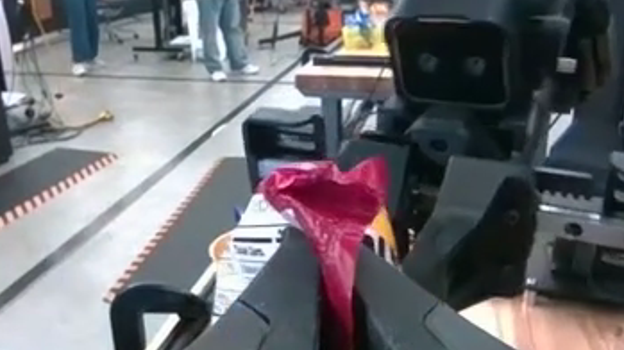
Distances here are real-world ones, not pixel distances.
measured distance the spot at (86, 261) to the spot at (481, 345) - 2578mm.
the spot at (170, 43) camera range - 6241mm.
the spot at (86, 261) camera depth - 2422mm.
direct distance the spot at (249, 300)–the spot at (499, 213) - 154mm.
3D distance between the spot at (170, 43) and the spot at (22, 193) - 3502mm.
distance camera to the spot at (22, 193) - 3102mm.
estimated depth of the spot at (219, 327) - 67mm.
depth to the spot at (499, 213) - 210mm.
